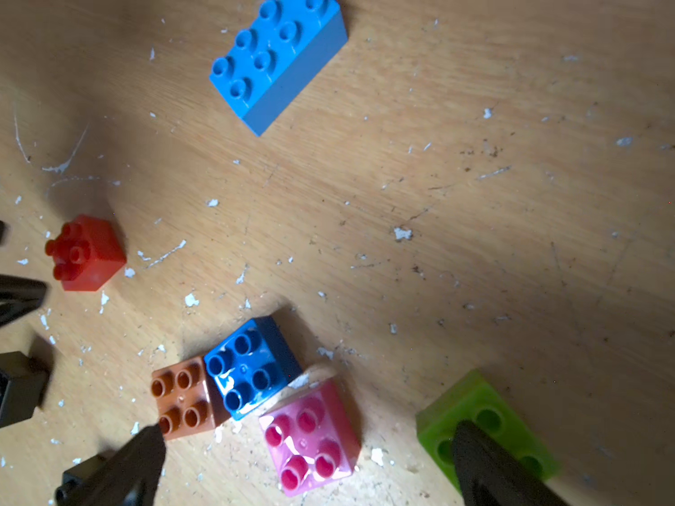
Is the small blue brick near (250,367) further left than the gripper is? yes
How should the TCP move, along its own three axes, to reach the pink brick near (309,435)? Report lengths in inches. right: 0.1in, then down: 0.9in, then forward: 0.7in
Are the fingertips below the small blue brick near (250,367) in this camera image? yes
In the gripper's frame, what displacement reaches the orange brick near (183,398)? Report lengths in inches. left: 2.2in, then down: 1.1in, then forward: 1.6in
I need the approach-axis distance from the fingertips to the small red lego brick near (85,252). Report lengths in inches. 3.7in
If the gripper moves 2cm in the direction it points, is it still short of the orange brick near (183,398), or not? yes
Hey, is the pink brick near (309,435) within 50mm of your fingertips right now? yes
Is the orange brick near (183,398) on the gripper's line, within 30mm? no
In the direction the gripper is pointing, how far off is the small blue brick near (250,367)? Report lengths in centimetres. 3.9cm
